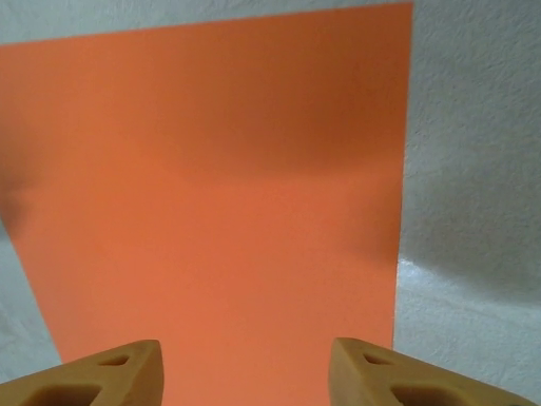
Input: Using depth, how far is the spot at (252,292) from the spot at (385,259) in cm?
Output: I'd say 4.9cm.
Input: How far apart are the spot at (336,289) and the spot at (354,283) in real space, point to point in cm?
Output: Somewhere around 0.6cm.
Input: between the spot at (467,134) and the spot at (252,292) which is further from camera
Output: The spot at (252,292), I'd say.
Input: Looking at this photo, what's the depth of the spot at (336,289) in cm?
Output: I'd estimate 12.1cm.
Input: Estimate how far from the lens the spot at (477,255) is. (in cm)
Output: About 9.8cm.
